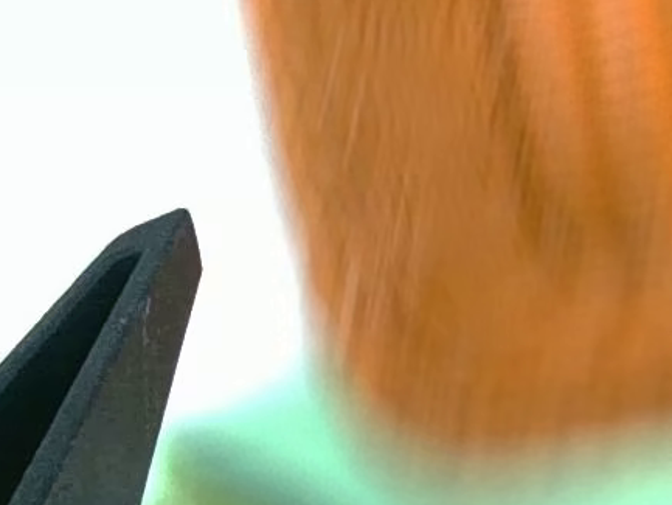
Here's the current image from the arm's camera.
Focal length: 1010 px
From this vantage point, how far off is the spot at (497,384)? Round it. 22 centimeters
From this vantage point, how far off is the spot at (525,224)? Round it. 28 centimeters
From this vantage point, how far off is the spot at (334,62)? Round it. 24 centimeters
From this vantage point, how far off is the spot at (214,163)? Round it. 35 centimeters
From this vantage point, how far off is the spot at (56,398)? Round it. 10 centimeters
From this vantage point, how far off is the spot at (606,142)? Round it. 28 centimeters
